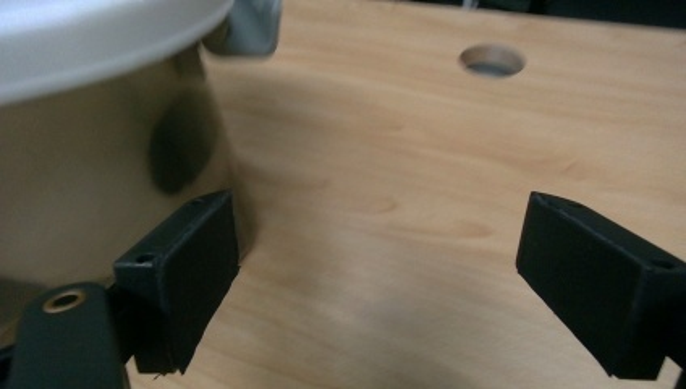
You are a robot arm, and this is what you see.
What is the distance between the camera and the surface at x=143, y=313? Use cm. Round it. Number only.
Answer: 6
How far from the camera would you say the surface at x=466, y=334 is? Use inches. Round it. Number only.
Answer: 6
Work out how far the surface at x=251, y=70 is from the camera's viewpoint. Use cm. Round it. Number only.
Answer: 30
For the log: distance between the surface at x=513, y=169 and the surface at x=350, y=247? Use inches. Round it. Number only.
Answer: 4
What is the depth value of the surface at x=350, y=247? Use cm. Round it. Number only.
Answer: 18
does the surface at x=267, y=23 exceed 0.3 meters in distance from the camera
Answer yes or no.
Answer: no
